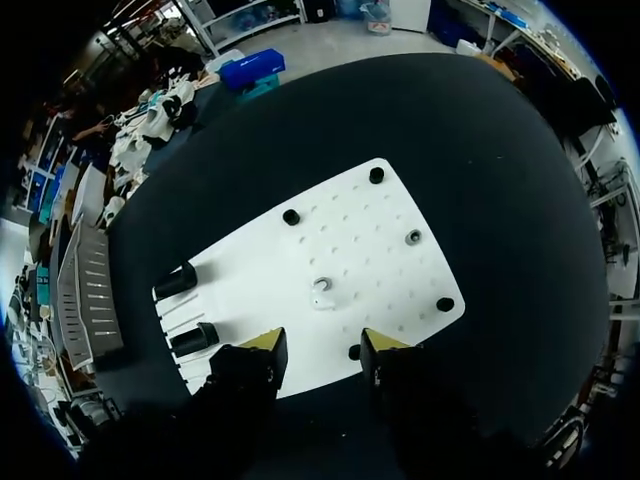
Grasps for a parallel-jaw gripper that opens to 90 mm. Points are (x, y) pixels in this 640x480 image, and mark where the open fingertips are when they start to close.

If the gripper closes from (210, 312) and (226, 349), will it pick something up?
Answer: Yes

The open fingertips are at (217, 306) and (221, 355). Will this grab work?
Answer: Yes

